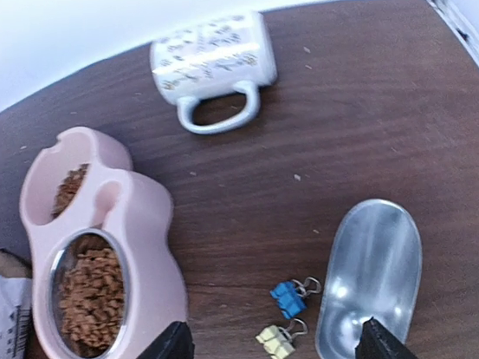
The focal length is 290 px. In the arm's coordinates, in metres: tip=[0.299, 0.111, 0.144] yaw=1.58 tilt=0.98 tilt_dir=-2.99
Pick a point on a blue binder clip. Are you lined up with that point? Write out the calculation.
Blue binder clip: pixel (288, 298)
Spot straight below the gripper: (312, 338)
Gap right in the picture ≈ -0.015 m
Gap up in the picture ≈ 0.031 m
Picture right, in the arm's axes = (cos(yaw), sin(yaw)) = (cos(1.58), sin(1.58)) = (-0.009, 1.000)
Picture up, in the arm's axes = (-sin(yaw), cos(yaw)) = (-1.000, -0.009)
Move = gap right × picture right + gap up × picture up = -0.015 × (-0.009, 1.000) + 0.031 × (-1.000, -0.009) = (-0.031, -0.015) m
New position = tip + move = (0.299, 0.111) + (-0.031, -0.015) = (0.268, 0.096) m
Distance to move = √((-0.031)² + (-0.015)²) = 0.034 m
Lined up (within 0.02 m)? 0.034 ≥ 0.02, so no
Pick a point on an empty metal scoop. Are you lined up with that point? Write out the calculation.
Empty metal scoop: pixel (373, 269)
Spot straight below the gripper: (312, 338)
Gap right in the picture ≈ 0.045 m
Gap up in the picture ≈ 0.037 m
Picture right, in the arm's axes = (cos(yaw), sin(yaw)) = (cos(1.58), sin(1.58)) = (-0.009, 1.000)
Picture up, in the arm's axes = (-sin(yaw), cos(yaw)) = (-1.000, -0.009)
Move = gap right × picture right + gap up × picture up = 0.045 × (-0.009, 1.000) + 0.037 × (-1.000, -0.009) = (-0.037, 0.045) m
New position = tip + move = (0.299, 0.111) + (-0.037, 0.045) = (0.262, 0.156) m
Distance to move = √((-0.037)² + 0.045²) = 0.058 m
Lined up (within 0.02 m)? 0.058 ≥ 0.02, so no
